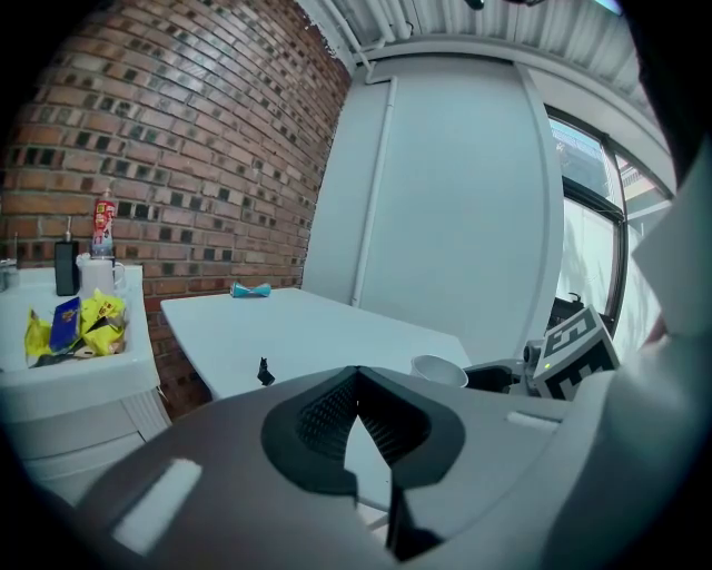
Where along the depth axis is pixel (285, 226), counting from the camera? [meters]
It's 0.859 m away.
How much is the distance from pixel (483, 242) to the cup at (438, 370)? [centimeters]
About 75.4 cm, straight-line.
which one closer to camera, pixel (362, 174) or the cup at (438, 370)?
The cup at (438, 370) is in front.
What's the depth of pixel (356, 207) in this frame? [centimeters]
92.1 cm from the camera.
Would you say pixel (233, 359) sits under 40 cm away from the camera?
yes
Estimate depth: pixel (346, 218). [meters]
0.948 m.
